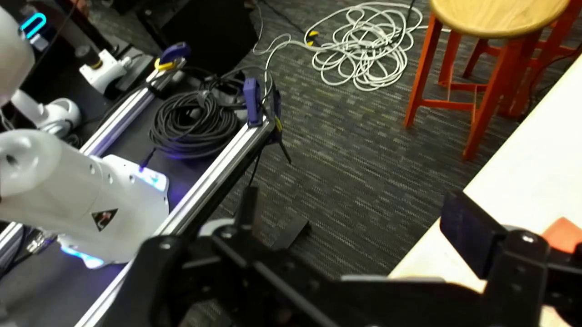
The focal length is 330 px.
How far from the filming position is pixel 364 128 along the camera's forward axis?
1528mm

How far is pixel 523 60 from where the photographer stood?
3.544ft

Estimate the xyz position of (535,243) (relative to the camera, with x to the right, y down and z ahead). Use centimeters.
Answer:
(8.2, 2.7, 11.2)

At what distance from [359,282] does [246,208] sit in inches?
2.20

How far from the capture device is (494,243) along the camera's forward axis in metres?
0.12

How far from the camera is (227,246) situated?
0.344 ft

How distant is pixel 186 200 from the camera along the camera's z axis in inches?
21.14

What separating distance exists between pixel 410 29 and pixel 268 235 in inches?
52.57

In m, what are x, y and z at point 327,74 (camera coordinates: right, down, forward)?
(0.190, -0.473, 1.772)

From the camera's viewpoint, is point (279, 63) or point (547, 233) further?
point (279, 63)

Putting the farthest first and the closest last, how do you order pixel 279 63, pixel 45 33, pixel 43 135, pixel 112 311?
pixel 279 63 → pixel 45 33 → pixel 43 135 → pixel 112 311

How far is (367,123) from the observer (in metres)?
1.54

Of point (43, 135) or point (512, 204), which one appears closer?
point (512, 204)

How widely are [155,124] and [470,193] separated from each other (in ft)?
1.68

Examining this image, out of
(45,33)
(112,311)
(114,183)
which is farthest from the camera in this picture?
(45,33)

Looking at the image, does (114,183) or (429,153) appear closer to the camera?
(114,183)

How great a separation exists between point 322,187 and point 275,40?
3.534 feet

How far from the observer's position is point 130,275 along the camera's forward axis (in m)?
0.09

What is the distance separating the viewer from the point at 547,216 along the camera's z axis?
13.42 inches

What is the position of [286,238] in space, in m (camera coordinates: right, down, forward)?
(-0.020, 0.292, 1.291)

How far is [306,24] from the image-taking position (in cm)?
204.0

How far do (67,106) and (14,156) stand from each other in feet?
1.44

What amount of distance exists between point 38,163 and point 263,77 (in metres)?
1.61
